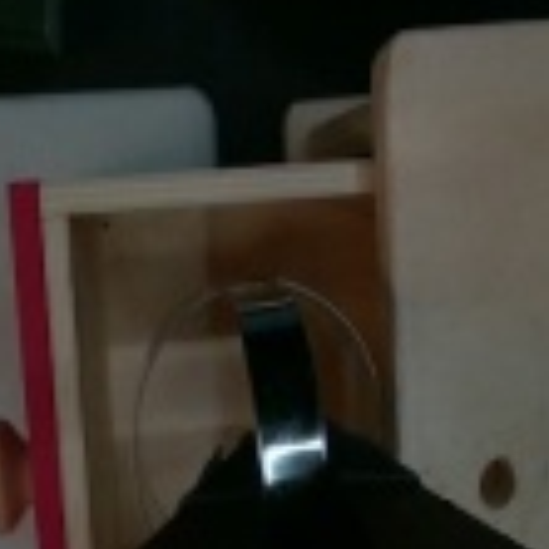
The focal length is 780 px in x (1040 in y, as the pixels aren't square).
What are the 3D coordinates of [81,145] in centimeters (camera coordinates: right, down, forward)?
(-7.0, -3.4, 28.4)

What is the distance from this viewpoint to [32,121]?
281mm

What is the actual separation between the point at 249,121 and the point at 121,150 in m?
0.049

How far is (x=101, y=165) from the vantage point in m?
0.285

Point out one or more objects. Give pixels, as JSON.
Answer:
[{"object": "cutter", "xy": [264, 363]}]

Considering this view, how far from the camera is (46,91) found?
284 millimetres

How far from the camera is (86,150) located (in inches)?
11.19

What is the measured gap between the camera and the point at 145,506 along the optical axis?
0.911 feet

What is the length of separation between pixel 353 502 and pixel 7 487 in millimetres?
146

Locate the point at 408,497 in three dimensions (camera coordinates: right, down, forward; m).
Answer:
(0.018, 0.023, 0.105)

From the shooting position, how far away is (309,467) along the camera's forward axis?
115 millimetres

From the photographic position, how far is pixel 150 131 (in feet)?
0.944

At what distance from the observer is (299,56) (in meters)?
0.302
